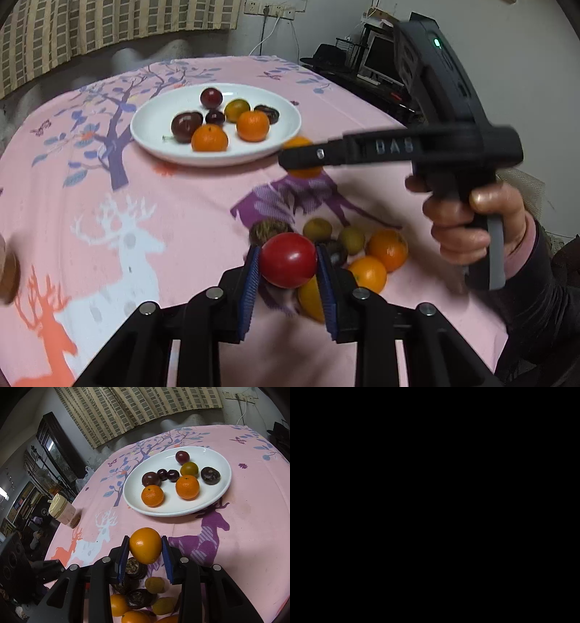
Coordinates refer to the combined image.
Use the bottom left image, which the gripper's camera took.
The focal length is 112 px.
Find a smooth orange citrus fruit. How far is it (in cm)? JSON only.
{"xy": [145, 545], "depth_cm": 10.3}
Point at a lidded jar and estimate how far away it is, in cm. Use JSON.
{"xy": [62, 513], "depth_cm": 29.4}
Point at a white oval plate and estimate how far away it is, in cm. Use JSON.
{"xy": [223, 488], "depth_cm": 14.6}
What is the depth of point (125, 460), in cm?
47.3
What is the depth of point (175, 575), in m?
0.067
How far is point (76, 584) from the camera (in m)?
0.049
